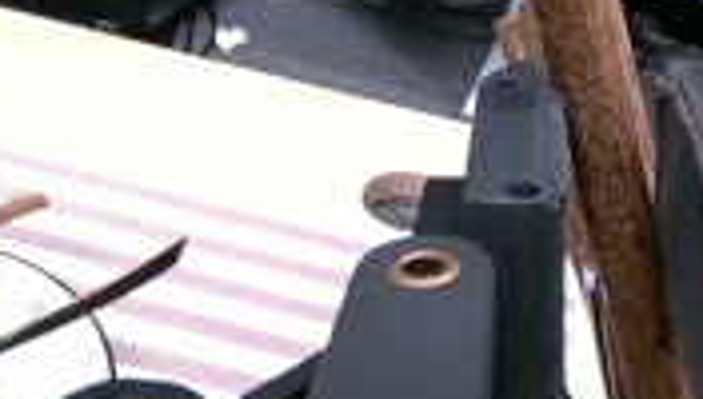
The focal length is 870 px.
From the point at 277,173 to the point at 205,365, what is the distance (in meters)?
0.129

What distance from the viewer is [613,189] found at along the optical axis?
94 millimetres

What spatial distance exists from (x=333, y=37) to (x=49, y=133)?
1.440 m

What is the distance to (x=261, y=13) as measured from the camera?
1.919 metres

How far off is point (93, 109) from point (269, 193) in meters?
0.113

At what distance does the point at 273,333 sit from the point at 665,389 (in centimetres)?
29.4

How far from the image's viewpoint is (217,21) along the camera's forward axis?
187.4 centimetres

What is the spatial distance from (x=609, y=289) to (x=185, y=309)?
1.013 ft

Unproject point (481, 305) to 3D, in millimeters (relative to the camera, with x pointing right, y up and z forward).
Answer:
(10, -8, 66)

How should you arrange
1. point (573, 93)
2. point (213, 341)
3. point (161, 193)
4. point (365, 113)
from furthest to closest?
point (365, 113), point (161, 193), point (213, 341), point (573, 93)

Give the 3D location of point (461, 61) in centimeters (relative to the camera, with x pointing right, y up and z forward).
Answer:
(23.8, 29.8, 186.6)

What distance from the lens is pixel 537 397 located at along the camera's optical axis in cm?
8.0

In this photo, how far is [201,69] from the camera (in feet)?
1.765

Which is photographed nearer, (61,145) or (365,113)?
(61,145)

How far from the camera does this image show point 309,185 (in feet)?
1.511

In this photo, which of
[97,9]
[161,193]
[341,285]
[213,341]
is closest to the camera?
[213,341]

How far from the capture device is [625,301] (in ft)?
0.314

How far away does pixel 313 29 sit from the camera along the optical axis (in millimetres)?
1896

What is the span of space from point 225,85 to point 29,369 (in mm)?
227

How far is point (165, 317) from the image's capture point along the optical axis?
1.258 ft

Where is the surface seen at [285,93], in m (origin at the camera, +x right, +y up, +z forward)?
(-0.037, 0.063, 0.527)

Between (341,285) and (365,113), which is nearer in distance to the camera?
(341,285)

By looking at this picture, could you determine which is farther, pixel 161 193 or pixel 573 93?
pixel 161 193
